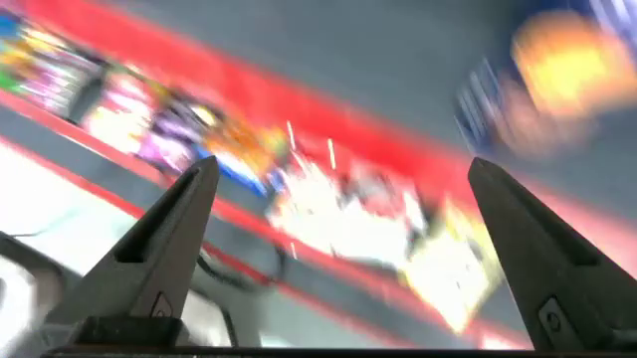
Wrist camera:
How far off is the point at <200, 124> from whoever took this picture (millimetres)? Its depth is about 688 mm.
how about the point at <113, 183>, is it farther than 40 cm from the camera yes
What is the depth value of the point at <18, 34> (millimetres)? I'd estimate 745 mm.
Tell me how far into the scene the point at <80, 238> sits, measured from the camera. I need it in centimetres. Looks like 109 cm.
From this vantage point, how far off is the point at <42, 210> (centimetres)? The depth is 111 cm.
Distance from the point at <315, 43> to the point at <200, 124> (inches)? My estimate is 19 in.
